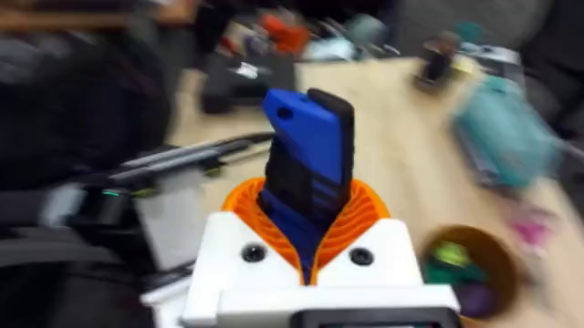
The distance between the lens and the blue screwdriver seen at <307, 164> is 15.8 cm.
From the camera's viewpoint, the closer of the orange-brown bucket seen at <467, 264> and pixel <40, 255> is pixel <40, 255>.
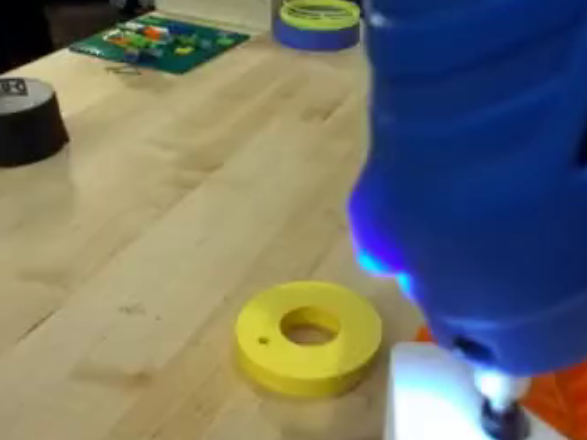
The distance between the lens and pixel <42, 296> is 44.7 cm.
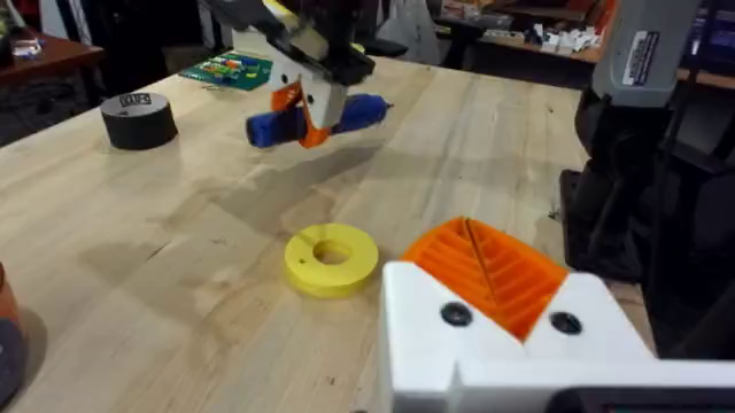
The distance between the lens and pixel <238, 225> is 44.7 cm.
